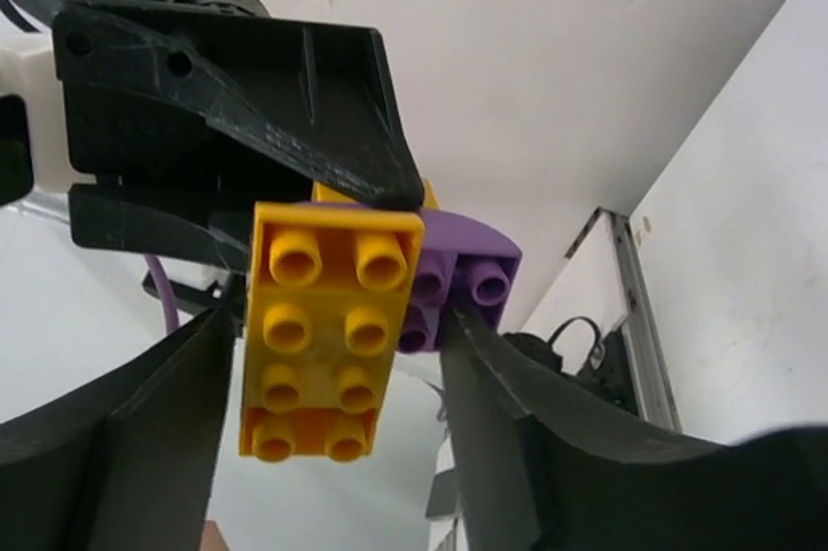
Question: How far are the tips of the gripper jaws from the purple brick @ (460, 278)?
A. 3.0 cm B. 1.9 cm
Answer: A

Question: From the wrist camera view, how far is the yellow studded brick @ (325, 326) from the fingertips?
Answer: 1.6 cm

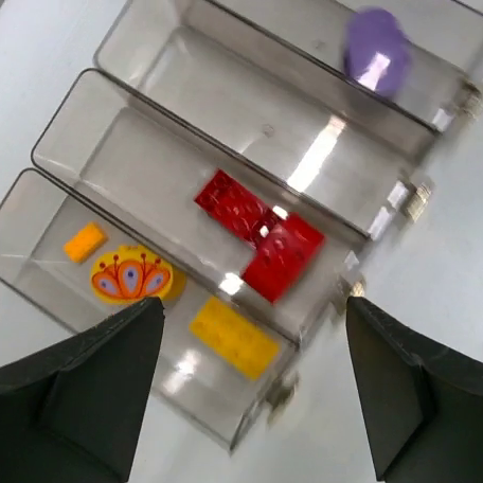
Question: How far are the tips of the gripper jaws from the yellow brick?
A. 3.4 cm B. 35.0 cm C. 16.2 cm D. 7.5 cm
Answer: C

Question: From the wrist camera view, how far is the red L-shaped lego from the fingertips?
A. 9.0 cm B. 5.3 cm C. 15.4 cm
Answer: C

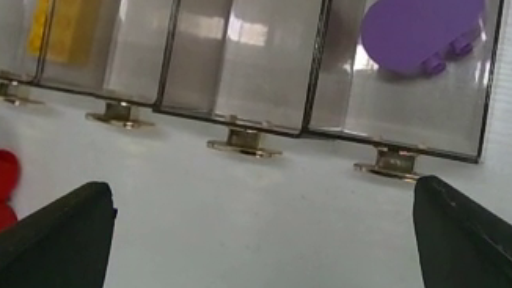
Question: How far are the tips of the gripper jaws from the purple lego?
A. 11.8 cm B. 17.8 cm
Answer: B

